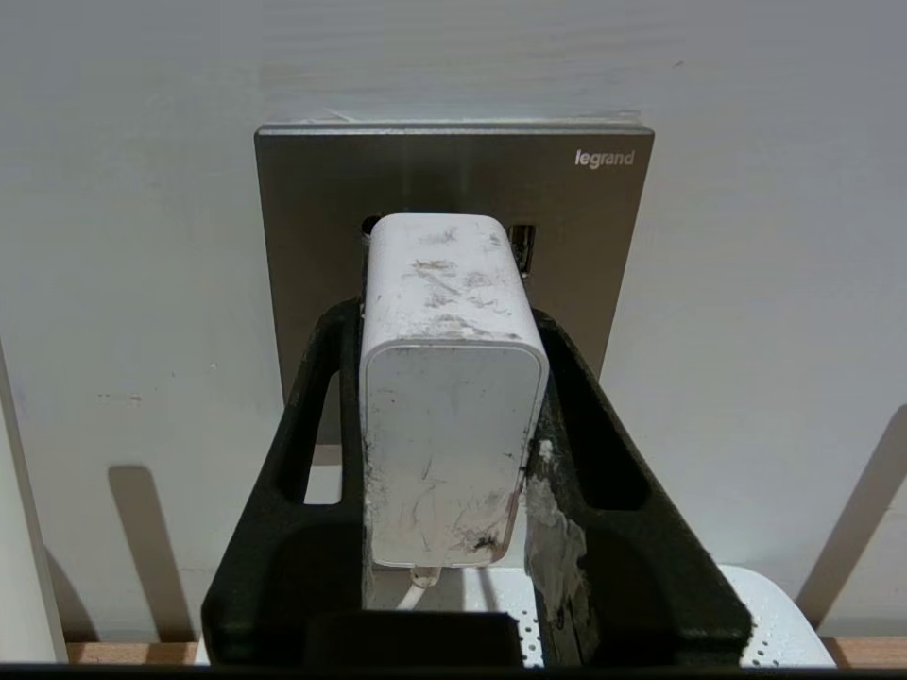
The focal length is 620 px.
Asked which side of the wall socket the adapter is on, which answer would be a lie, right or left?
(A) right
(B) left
(A) right
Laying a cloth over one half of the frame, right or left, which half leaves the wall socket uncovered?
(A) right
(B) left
(B) left
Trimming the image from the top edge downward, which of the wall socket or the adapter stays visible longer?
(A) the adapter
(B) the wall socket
(A) the adapter
